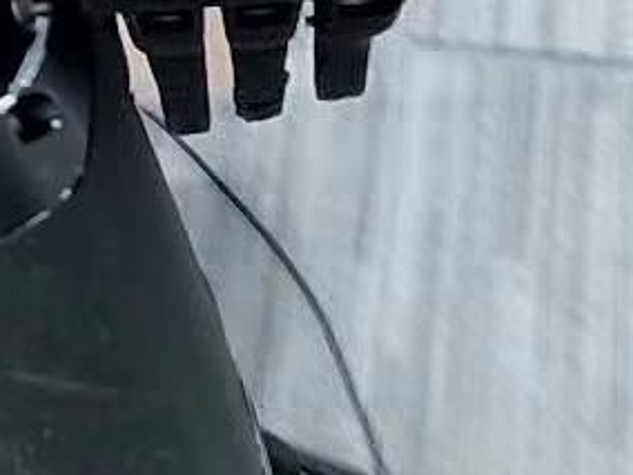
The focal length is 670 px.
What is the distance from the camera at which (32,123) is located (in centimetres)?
5.9

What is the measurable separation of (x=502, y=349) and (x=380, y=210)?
0.154m

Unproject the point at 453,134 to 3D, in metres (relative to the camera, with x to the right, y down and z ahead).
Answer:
(0.123, -0.096, 0.653)

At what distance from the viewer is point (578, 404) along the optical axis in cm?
62.9

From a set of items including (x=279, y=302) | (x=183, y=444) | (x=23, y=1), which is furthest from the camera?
(x=279, y=302)

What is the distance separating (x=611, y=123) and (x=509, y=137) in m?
0.089

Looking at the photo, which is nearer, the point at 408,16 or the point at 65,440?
the point at 65,440

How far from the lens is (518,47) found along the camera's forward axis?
667 mm

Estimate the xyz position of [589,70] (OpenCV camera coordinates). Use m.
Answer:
(0.245, -0.156, 0.668)

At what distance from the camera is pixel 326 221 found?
63.6cm

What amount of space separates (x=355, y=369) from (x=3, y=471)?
552mm

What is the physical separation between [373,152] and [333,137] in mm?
40

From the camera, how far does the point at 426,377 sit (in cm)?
62.0

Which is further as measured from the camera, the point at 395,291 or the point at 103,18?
the point at 395,291

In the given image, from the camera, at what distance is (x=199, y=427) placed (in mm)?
87

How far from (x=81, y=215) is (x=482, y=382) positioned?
59.4 centimetres

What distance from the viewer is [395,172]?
64.6 cm

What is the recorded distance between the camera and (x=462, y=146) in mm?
652

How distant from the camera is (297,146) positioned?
643 millimetres

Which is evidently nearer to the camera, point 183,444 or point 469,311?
point 183,444

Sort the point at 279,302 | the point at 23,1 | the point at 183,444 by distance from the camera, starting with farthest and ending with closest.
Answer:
the point at 279,302 → the point at 183,444 → the point at 23,1

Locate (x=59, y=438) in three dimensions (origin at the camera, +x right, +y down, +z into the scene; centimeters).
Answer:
(-3.0, 2.3, 7.6)

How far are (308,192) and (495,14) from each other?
247mm
